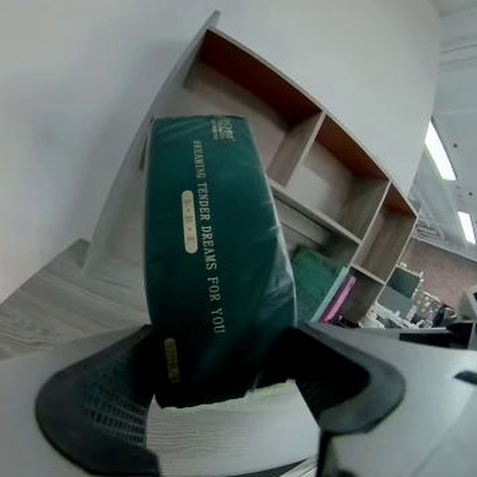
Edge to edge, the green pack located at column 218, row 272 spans 3.0 inches.
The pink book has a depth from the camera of 19.2 inches.
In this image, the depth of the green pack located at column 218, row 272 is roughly 3.9 inches.
